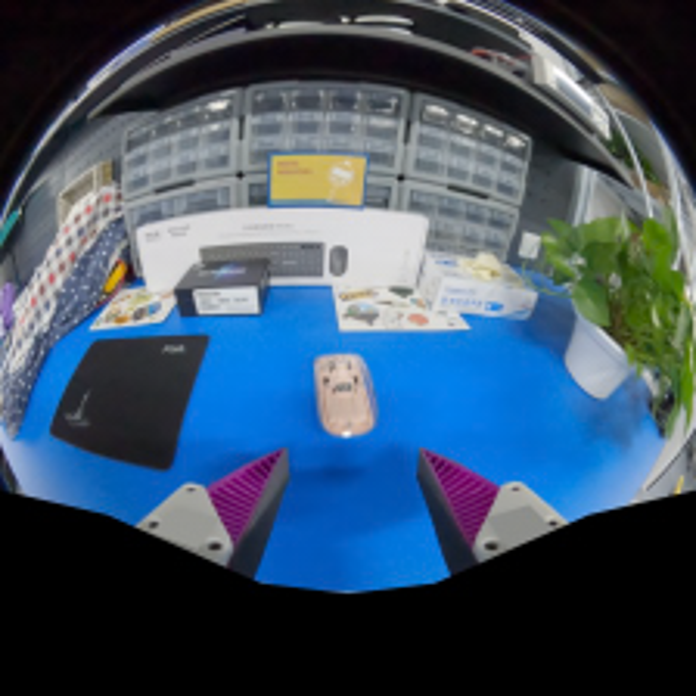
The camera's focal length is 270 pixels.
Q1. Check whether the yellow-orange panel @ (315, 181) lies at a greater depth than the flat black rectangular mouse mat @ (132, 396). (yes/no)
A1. yes

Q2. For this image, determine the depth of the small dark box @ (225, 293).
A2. 14.4 inches

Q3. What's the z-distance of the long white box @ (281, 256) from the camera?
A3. 17.0 inches

